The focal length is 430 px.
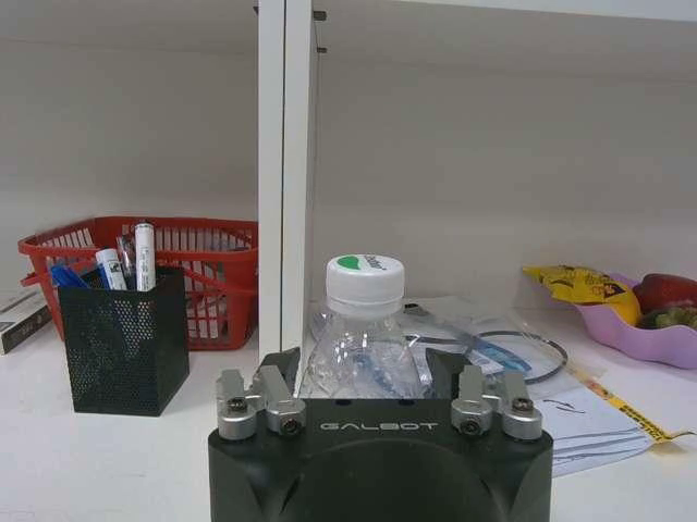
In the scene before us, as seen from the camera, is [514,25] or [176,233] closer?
[514,25]

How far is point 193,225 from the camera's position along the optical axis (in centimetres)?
55.5

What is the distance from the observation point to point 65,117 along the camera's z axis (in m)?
0.525

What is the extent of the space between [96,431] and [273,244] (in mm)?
196

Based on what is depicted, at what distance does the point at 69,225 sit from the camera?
0.495 meters

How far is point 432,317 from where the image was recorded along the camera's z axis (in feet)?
1.598

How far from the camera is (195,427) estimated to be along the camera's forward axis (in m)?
0.329

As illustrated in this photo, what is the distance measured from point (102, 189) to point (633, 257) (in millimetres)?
740

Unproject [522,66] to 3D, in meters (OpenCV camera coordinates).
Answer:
(0.210, -0.233, 0.496)

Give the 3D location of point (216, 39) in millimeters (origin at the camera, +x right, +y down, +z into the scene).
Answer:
(-135, -238, 446)

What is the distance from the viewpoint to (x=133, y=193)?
55.3cm

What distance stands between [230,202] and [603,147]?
1.651 ft

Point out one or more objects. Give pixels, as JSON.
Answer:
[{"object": "black mesh pen holder", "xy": [118, 338]}, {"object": "small clear bottle", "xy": [362, 326]}]

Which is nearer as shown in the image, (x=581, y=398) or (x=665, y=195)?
(x=581, y=398)

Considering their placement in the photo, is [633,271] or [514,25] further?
[633,271]

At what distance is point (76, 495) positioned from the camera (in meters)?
0.263

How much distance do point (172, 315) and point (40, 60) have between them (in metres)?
0.392

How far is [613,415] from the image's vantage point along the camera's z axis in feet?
1.150
